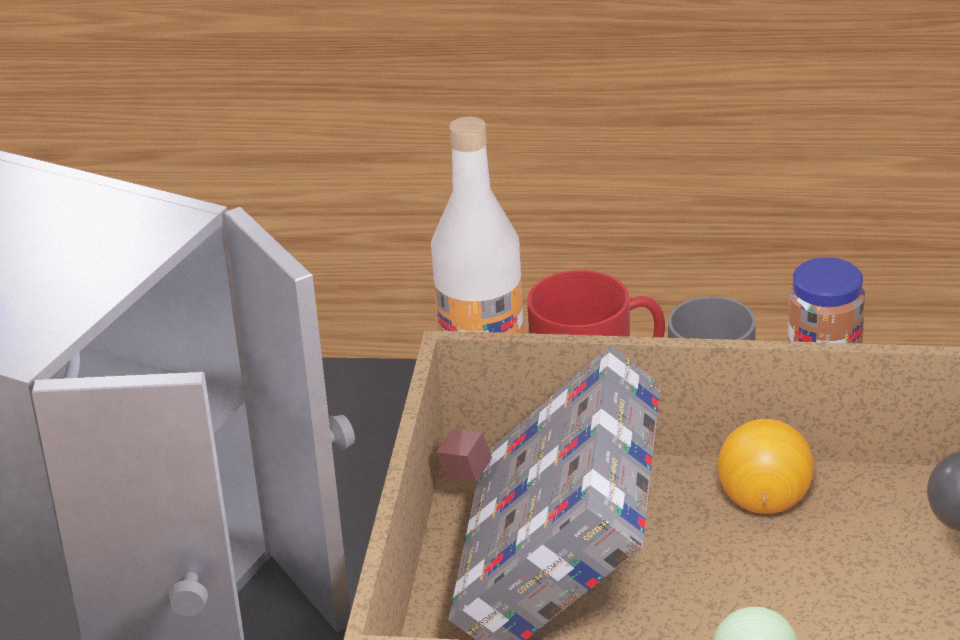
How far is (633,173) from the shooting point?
385.1 cm

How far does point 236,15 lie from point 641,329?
1331 mm

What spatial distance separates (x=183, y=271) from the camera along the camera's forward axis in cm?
178.0

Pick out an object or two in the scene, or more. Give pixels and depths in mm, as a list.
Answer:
- block [464, 455]: 1899 mm

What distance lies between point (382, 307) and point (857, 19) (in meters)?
1.237

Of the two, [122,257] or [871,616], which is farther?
[871,616]

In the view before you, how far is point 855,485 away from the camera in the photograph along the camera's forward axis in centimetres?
195.7

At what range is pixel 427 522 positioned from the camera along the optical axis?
6.387 ft

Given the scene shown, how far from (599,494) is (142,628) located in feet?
1.161

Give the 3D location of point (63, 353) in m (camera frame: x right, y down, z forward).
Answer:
(-0.290, 0.023, 1.589)

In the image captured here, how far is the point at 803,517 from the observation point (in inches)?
75.81

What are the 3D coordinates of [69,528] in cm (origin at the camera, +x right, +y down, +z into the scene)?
(-29.1, 14.8, 161.9)

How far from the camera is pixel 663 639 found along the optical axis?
1.811 meters

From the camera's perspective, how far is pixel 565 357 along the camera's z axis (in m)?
1.960

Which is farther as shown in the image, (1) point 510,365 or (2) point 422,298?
(2) point 422,298

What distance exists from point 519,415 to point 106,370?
1.216ft

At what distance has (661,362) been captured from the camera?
1.950 m

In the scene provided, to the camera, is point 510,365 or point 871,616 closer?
point 871,616
